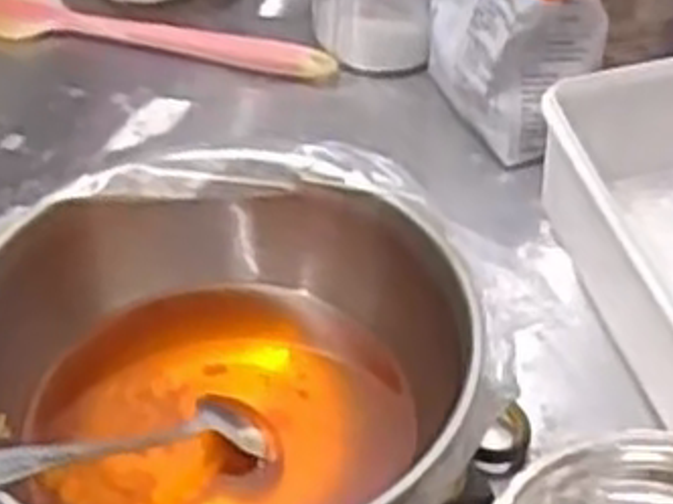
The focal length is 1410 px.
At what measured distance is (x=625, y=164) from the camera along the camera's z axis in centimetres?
75.4

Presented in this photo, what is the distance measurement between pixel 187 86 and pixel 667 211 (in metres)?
0.280

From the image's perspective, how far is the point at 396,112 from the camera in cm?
82.5

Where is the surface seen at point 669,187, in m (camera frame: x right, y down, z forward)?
(0.180, -0.035, 0.756)

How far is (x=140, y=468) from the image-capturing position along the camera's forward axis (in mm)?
618

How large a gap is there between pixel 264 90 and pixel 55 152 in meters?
0.124

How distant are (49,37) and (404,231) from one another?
1.010ft

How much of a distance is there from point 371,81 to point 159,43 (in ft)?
0.416

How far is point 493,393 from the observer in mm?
608

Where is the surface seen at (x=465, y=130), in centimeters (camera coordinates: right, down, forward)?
(7.2, -6.8, 78.9)

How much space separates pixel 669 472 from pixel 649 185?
0.211 m

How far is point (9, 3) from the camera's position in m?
0.848

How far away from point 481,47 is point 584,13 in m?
0.057

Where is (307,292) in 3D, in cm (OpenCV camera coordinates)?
(-1.4, 1.9, 67.1)

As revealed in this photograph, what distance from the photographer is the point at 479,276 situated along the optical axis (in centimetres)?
62.0

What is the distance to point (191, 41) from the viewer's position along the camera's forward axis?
0.830 m

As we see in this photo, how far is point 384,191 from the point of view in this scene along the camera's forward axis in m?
0.625

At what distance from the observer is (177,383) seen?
0.645 metres
